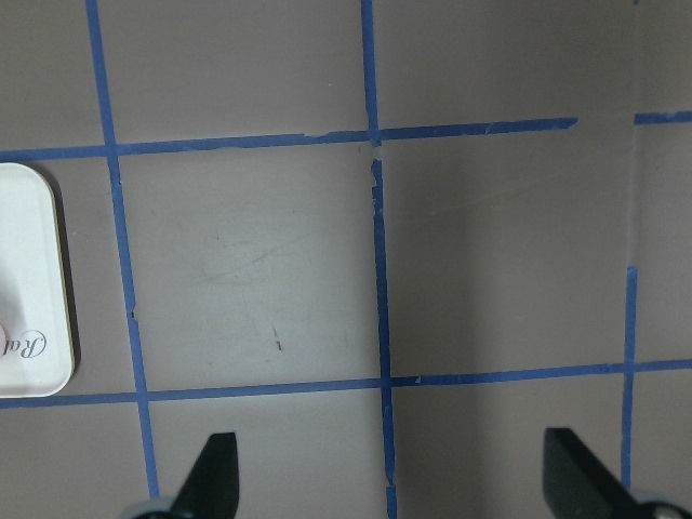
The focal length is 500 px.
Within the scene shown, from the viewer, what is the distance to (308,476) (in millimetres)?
512

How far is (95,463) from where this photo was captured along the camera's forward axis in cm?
50.8

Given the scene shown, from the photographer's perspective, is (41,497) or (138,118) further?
(41,497)

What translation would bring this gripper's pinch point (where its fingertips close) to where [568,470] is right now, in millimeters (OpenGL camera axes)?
(44, 3, 30)

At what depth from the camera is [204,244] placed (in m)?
0.472

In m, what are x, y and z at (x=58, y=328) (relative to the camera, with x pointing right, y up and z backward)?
(-0.279, -0.064, -0.482)

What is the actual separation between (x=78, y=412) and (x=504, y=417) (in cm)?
42.6

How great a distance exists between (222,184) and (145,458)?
0.949 feet

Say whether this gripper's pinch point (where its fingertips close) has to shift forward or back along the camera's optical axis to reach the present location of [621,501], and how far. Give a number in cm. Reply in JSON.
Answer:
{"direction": "back", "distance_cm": 5.0}

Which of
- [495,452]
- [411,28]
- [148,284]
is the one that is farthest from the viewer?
[495,452]

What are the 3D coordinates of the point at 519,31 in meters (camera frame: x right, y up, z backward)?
(0.150, 0.203, -0.442)

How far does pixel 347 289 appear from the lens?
48.0cm

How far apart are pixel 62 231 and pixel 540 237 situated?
448mm

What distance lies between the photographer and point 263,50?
0.443m

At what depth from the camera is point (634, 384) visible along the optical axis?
49.8 cm

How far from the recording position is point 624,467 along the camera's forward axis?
514mm

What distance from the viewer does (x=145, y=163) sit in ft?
1.506

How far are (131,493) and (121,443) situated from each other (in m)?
0.056

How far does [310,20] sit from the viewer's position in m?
0.439

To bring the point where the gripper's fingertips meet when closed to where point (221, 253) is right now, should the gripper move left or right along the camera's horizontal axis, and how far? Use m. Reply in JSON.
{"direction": "left", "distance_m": 0.133}

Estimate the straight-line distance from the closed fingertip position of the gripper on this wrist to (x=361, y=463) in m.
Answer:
0.380

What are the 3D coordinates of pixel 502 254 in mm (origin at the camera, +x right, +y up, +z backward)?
(145, 7, -475)

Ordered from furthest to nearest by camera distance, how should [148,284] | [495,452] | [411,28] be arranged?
[495,452]
[148,284]
[411,28]

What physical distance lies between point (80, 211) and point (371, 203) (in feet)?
0.887

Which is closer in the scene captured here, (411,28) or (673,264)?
(411,28)

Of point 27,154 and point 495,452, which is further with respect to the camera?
point 495,452

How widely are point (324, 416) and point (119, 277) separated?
9.48 inches
